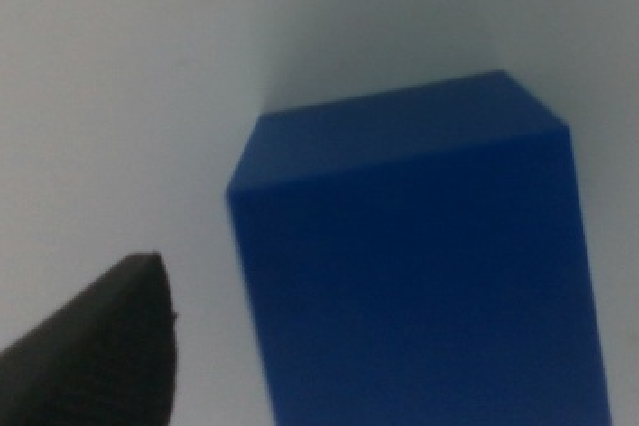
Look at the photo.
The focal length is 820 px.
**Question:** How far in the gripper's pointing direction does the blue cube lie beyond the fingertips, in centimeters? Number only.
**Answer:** 2.1

